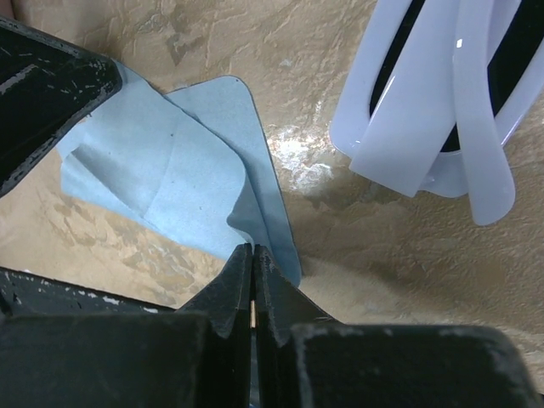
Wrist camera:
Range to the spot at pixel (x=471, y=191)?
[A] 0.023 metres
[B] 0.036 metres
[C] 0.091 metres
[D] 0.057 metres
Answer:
[C]
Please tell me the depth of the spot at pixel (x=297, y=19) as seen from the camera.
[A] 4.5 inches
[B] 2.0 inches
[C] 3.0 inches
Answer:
[A]
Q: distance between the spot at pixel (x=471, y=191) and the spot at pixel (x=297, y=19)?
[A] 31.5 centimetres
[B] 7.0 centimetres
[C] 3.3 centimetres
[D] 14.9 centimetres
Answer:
[B]
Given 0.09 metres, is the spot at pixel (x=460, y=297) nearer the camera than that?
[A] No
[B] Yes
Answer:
[A]
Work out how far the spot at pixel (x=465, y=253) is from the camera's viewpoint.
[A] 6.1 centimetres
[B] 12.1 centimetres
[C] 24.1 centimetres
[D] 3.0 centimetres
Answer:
[B]
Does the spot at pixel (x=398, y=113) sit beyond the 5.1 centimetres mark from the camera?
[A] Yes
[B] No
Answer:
[A]
